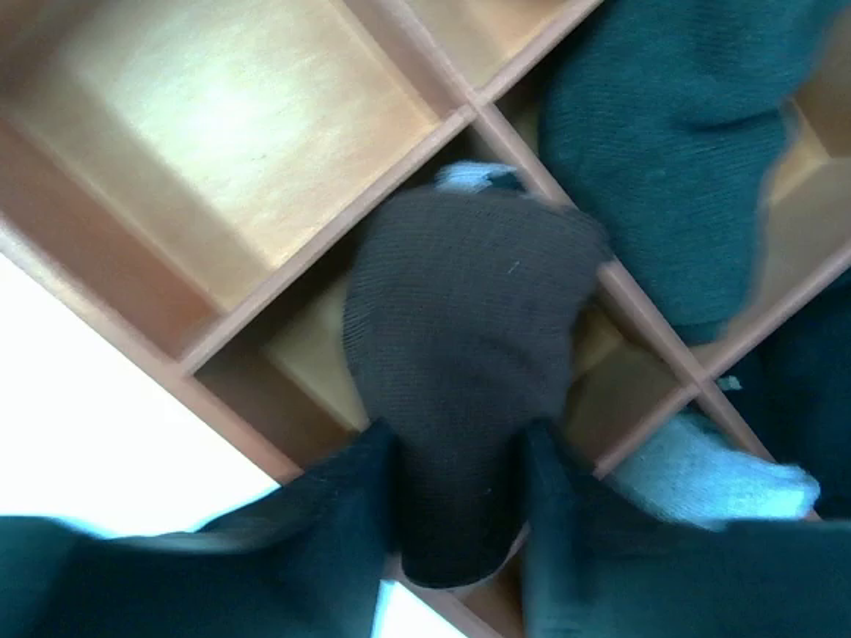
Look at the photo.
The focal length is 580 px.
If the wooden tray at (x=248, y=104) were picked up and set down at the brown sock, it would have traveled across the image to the right.
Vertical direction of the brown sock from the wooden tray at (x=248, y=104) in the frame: down
